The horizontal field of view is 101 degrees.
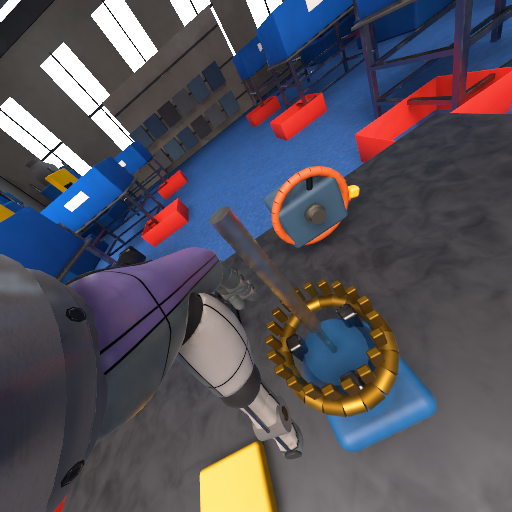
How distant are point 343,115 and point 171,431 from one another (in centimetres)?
398.8

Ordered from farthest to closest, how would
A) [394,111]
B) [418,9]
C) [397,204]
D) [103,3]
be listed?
1. [103,3]
2. [418,9]
3. [394,111]
4. [397,204]

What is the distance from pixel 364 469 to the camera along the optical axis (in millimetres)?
314

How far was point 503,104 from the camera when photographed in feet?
5.066

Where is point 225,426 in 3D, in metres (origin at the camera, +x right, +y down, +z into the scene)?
(-0.067, 0.377, 0.459)

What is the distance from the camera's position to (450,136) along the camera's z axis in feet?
2.110

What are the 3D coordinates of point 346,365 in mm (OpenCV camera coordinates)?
(112, 136, 257)

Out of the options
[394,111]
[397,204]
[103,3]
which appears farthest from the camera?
[103,3]

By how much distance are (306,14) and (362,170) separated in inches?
156.91

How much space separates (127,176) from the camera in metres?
4.278

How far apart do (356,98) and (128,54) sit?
821.9 cm

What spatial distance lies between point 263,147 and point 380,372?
4677 millimetres

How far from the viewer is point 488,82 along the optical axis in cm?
156.5

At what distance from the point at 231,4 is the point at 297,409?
11.133 metres

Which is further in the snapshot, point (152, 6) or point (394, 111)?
point (152, 6)

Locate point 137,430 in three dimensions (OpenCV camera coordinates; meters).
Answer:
(-0.328, 0.483, 0.575)

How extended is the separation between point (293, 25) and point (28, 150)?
10.366 metres

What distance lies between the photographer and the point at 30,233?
191.0 centimetres

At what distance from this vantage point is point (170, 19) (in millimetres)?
6924

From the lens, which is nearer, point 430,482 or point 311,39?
point 430,482

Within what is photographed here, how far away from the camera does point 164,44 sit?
720.9cm

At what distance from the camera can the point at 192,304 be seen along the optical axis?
8.5 cm

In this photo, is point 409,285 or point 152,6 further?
point 152,6
